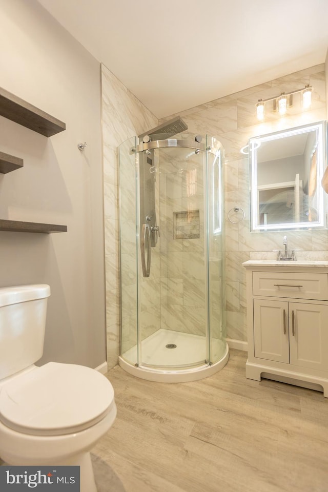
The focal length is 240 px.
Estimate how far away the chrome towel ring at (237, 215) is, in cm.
239.1
